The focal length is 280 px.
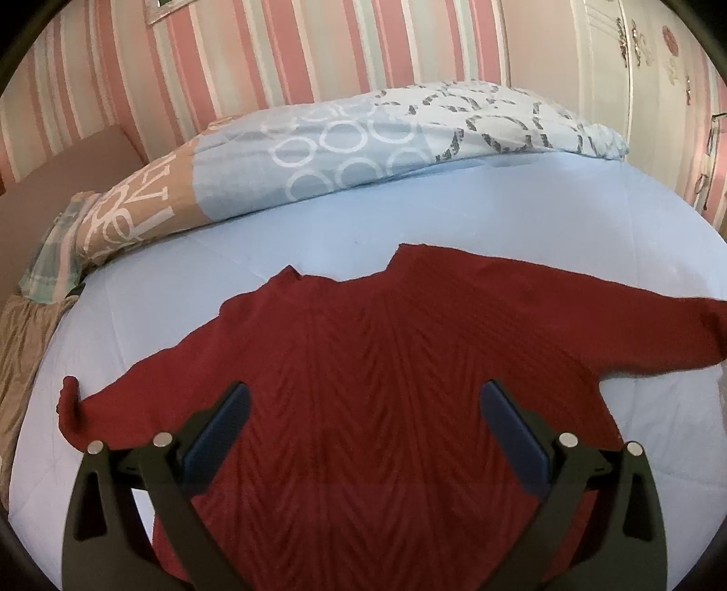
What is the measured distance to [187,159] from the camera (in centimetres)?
50.8

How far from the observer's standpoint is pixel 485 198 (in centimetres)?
42.6

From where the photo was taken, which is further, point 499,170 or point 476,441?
point 499,170

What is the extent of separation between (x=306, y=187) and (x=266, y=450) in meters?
0.47

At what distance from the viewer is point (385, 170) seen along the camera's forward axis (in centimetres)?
51.1

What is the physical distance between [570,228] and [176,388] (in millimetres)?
572

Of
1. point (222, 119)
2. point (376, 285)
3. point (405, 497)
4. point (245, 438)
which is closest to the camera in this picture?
point (405, 497)

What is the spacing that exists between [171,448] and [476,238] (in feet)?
1.26

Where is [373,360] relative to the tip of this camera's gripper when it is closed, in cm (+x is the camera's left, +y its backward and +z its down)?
(-0.8, -10.7, 1.9)

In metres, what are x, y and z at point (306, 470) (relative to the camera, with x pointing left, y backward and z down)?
(0.043, -0.176, 0.127)

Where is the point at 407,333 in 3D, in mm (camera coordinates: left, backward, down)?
(-39, -252, 32)

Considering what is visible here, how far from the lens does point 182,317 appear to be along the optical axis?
342 millimetres

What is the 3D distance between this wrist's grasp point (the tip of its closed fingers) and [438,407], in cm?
10.1

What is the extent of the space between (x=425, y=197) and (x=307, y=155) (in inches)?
9.59

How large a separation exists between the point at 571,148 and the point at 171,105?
5.906 feet

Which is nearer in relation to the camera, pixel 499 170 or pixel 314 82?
pixel 499 170

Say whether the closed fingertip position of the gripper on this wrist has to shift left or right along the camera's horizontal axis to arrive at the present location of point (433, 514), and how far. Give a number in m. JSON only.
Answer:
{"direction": "right", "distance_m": 0.046}

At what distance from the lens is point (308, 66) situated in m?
1.01

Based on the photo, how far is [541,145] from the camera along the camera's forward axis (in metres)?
0.50

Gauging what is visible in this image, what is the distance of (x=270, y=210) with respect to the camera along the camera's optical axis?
53.3 centimetres

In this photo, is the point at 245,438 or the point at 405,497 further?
the point at 245,438

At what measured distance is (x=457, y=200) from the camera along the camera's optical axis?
0.43 m

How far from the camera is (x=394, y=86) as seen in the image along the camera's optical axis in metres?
1.13

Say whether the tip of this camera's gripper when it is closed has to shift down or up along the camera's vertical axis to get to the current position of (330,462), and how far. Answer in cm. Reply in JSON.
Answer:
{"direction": "down", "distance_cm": 8.5}

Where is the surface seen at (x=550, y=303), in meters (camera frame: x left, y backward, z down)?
(-0.195, -0.246, 0.005)

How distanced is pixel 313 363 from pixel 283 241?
10.00 inches

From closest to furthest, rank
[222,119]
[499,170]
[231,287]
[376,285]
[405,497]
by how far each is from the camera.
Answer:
[405,497] < [376,285] < [231,287] < [499,170] < [222,119]
